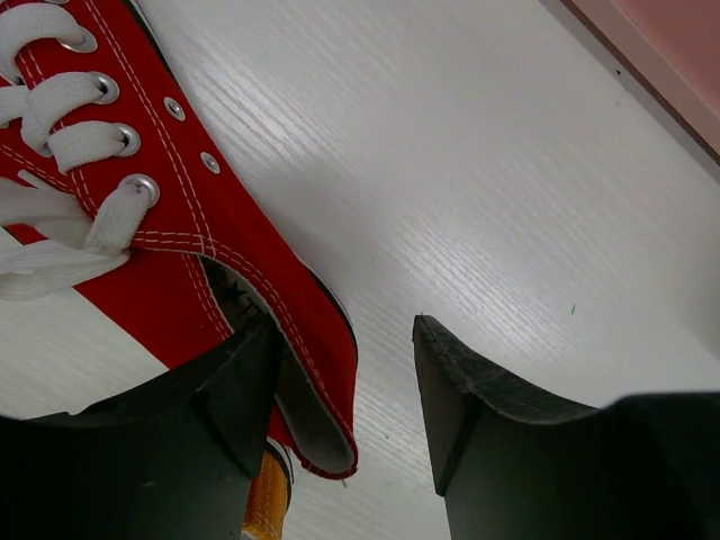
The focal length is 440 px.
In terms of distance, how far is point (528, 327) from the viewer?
219mm

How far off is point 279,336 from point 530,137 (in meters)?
0.144

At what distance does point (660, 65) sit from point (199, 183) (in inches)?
7.41

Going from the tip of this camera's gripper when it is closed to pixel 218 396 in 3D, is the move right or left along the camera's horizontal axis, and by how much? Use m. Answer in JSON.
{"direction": "left", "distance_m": 0.025}

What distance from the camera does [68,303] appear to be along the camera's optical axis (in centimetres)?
18.1

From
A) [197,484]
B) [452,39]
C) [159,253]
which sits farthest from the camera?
[452,39]

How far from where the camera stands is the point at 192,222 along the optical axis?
11.6 cm

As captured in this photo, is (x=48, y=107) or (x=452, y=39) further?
(x=452, y=39)

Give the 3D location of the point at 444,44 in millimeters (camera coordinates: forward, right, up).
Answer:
(186, 35, 99)

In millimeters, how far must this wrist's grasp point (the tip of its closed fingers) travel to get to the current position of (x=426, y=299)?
68

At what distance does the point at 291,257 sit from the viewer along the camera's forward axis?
0.161 m

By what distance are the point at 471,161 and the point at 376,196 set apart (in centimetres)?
4.6

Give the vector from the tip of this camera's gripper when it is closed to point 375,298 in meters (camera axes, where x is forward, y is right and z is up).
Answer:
(0.054, 0.011, 0.006)

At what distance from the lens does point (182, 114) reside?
0.143 metres

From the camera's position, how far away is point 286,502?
0.180 m

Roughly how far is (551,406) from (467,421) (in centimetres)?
1.8

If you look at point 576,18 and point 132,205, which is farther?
point 576,18

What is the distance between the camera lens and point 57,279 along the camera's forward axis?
0.481 ft

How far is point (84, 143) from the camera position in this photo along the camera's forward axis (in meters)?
0.108

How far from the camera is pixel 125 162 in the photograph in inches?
4.44

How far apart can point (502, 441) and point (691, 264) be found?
0.223 meters

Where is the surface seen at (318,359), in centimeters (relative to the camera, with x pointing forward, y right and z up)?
(14.5, -1.5, -2.7)

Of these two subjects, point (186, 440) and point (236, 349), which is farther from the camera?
point (236, 349)

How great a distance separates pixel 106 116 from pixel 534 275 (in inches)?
7.30

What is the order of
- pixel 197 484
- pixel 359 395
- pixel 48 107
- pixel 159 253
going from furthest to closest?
1. pixel 359 395
2. pixel 159 253
3. pixel 48 107
4. pixel 197 484

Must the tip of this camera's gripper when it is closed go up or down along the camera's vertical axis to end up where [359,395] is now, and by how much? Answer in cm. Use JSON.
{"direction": "down", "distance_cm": 4.1}

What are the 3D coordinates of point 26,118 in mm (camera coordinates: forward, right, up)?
(117, -91, 42)
